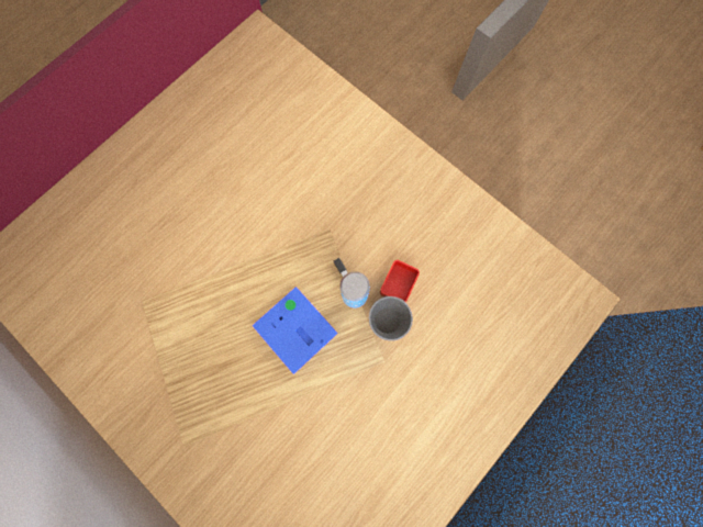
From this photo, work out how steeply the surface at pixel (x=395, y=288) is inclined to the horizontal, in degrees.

0 deg

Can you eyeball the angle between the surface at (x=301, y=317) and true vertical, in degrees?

90 deg

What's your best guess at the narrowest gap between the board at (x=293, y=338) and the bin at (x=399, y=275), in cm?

12 centimetres

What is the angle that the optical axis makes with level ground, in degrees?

78 deg

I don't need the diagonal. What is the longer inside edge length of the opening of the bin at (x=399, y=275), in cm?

7 centimetres

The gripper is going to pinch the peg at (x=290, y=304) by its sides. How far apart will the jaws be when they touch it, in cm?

2 centimetres

